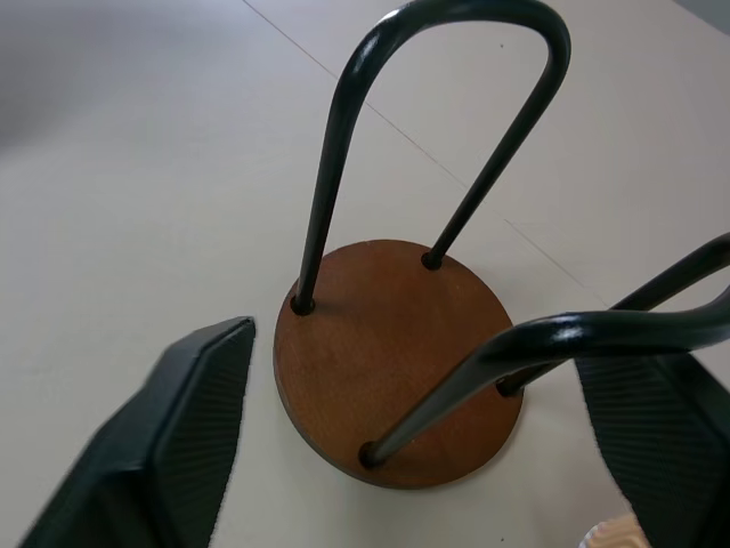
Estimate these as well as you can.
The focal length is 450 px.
What depth would a depth sensor at the camera report for the spot at (267, 126)?

234 millimeters or so.

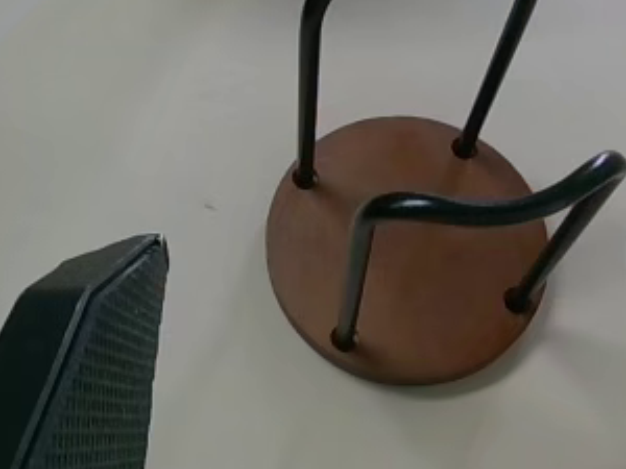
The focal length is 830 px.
What depth would a depth sensor at the camera report for the spot at (499, 372)?

290 millimeters or so.

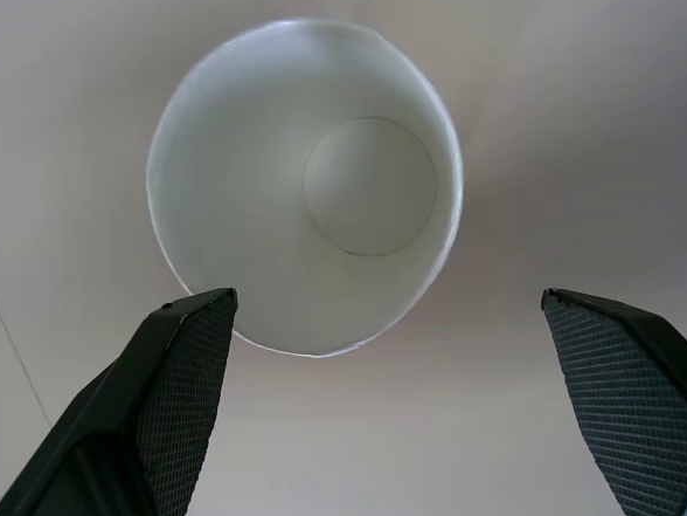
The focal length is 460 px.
What depth would a depth sensor at the camera report for the spot at (15, 391)?

276 millimeters or so.

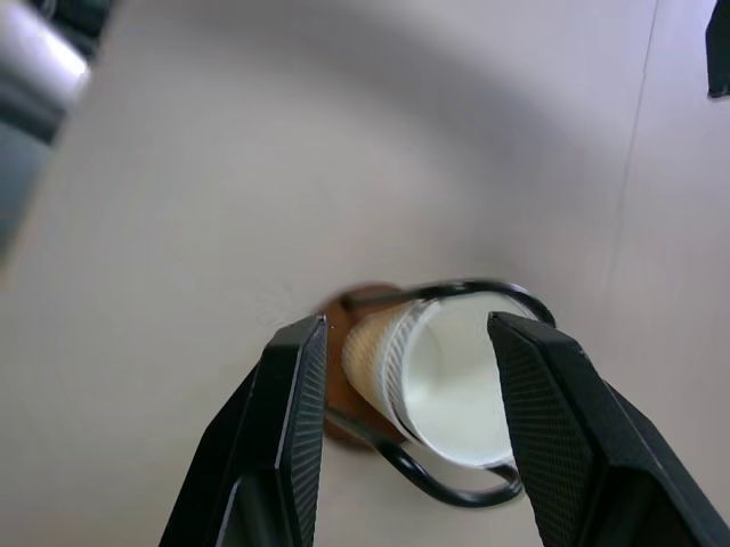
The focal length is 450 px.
What depth would a depth sensor at the camera report for the spot at (345, 262)?

290 millimeters or so.

